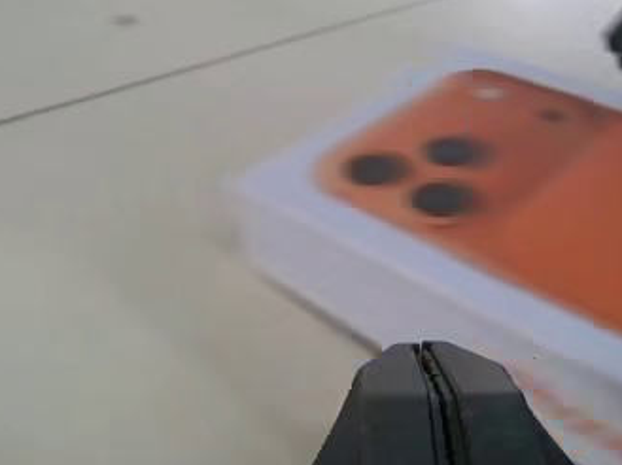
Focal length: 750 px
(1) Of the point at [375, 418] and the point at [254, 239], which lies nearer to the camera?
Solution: Should be the point at [375, 418].
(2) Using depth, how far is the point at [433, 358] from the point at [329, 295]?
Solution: Approximately 85 millimeters.
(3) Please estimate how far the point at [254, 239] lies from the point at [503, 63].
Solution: About 97 millimeters.
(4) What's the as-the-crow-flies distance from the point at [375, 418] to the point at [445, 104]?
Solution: approx 146 millimeters
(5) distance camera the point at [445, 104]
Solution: 205 millimeters or so.
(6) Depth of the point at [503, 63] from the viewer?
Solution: About 224 millimeters from the camera.
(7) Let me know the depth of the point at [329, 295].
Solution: Around 172 millimeters.
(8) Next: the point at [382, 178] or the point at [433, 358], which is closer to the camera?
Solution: I'd say the point at [433, 358].
